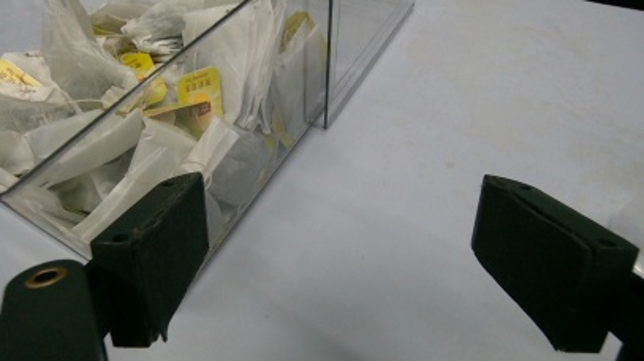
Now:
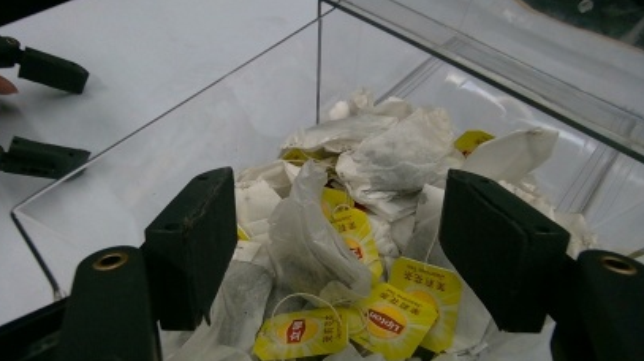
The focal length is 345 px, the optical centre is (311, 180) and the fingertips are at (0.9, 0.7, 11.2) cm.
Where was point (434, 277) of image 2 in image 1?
[202, 78]
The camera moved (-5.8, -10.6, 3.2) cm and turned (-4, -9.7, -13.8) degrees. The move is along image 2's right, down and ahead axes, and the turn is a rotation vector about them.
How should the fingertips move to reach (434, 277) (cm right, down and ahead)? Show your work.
In image 1: (202, 78)
Lens distortion: small
Corrected for the turn = (202, 78) rotated by (4, 9.7, 13.8) degrees = (291, 39)
Disparity in y = 39 − 277 = -238 px
Pixels from centre = 39 − 180 = -141 px
Depth = (focal length × move down − pixels from centre × move ahead) ÷ disparity = (345 × (-10.6) − (-141) × 3.2) ÷ (-238) = (-3657 − (-451.2)) ÷ (-238) = -3205.8 ÷ (-238) = 13.5 cm
Right of the camera = (x − centre x) × depth ÷ focal length = (434 − 311) × 13.5 ÷ 345 = 4.8 cm
Down from the camera = (y − centre y) × depth ÷ focal length = (277 − 180) × 13.5 ÷ 345 = 3.8 cm
From the fingertips = (right, down, depth) − fingertips = (4.8, 3.8, 13.5) − (0.9, 0.7, 11.2) = (3.9, 3.1, 2.3) cm
Between the fingers? no
